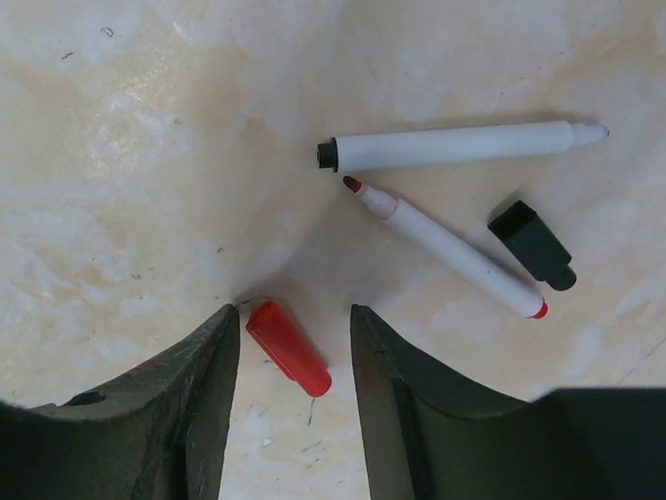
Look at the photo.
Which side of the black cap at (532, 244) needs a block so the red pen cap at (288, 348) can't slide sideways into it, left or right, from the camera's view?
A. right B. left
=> B.
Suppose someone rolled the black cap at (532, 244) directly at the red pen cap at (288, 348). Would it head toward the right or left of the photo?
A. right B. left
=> B.
